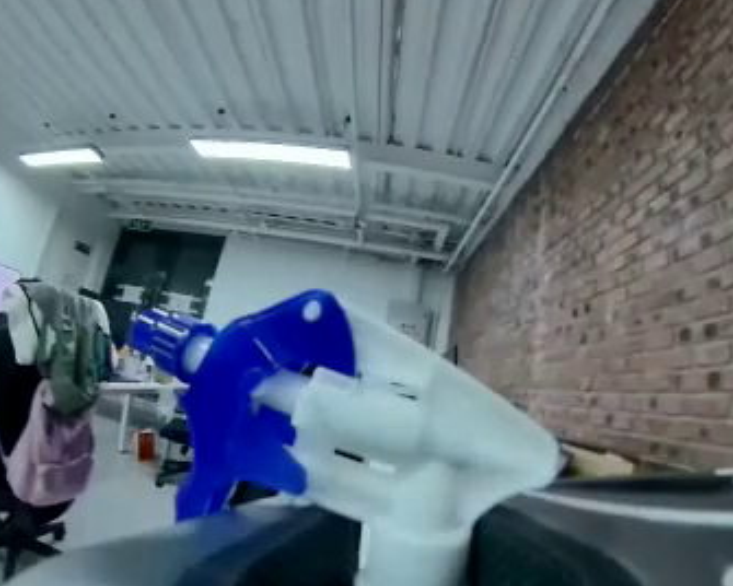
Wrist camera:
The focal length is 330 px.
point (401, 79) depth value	6ft.
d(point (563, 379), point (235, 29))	8ft.
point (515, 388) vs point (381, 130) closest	Point (515, 388).
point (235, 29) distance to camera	5ft.
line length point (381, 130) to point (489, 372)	6ft.
